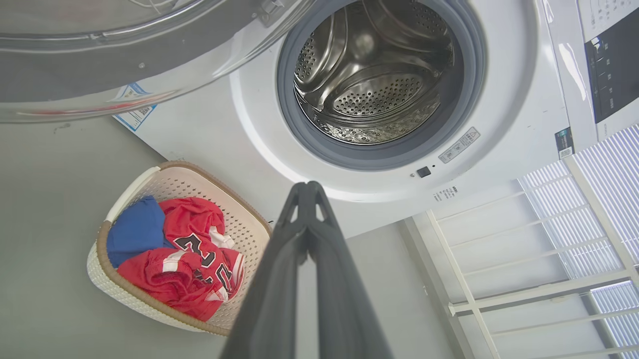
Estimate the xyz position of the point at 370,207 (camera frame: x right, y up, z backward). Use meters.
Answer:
(0.123, -0.081, -0.566)

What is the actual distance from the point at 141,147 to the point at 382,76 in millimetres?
682

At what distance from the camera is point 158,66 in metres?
0.270

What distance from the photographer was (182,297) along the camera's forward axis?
0.400 meters

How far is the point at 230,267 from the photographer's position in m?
0.511

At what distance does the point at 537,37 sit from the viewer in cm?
33.0

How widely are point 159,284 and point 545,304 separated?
6.804 ft

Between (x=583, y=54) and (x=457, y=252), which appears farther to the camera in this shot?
(x=457, y=252)

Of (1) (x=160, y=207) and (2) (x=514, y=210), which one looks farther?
(2) (x=514, y=210)

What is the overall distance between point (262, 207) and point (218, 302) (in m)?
0.238

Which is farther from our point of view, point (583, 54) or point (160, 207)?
point (160, 207)

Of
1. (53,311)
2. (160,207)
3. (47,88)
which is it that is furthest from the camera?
(160,207)

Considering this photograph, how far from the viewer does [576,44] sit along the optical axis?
0.330 m

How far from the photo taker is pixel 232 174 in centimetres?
55.4

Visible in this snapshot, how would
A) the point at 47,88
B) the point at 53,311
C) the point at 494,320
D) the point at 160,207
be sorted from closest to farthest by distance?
the point at 47,88, the point at 53,311, the point at 160,207, the point at 494,320

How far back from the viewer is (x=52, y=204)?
1.267 feet

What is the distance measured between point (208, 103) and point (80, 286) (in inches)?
14.39

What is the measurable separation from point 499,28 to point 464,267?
74.37 inches

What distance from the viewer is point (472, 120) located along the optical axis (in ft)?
1.402

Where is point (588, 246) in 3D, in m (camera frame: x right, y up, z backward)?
(1.547, -0.422, -1.312)

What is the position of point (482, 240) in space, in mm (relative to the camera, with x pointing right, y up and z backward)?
(1178, -480, -1717)

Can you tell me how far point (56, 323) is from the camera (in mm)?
335

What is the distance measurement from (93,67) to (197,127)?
10.35 inches
